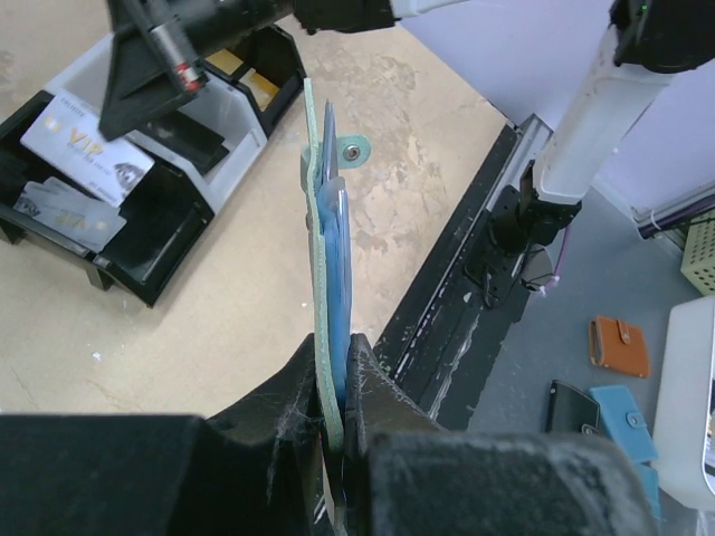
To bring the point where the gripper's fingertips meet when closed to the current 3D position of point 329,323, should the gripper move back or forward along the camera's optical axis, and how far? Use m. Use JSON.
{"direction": "back", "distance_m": 0.039}

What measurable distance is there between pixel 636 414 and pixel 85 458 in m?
0.736

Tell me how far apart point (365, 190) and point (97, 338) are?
1.189 ft

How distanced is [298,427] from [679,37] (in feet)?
1.268

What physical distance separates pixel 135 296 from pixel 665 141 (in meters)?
0.819

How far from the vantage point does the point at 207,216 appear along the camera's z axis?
45.6cm

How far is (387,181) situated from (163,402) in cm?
39.6

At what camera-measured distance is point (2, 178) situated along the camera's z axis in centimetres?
40.1

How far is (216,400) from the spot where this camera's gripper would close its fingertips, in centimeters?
33.3

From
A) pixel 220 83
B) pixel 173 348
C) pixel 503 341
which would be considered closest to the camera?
pixel 173 348

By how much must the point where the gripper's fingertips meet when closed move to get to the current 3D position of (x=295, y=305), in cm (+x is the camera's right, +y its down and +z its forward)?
(-6.9, 1.4, 35.2)

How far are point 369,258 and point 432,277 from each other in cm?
9.6

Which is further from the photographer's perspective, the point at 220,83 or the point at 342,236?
the point at 220,83

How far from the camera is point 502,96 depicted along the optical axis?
0.798 metres

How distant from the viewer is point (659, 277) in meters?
0.790

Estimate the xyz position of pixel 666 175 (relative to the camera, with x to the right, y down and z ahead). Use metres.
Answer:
(0.533, -0.169, 0.755)

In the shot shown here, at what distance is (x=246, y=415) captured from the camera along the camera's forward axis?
0.255ft

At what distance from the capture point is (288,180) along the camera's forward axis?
0.552 m

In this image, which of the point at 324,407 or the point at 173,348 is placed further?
the point at 173,348

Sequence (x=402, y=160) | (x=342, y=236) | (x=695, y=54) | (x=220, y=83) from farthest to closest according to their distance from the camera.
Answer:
(x=402, y=160) → (x=220, y=83) → (x=695, y=54) → (x=342, y=236)

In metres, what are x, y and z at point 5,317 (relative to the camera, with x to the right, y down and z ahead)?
(-0.321, 0.041, 0.385)

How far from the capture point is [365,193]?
1.952 feet

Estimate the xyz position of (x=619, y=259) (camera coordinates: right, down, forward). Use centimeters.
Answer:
(45.3, -2.1, 76.2)

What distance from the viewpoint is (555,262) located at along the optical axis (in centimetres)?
69.2

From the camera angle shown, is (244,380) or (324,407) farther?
(244,380)

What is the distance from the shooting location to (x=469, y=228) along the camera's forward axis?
65.2cm

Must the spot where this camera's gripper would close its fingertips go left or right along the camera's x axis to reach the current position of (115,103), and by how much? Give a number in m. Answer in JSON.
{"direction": "left", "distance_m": 0.194}
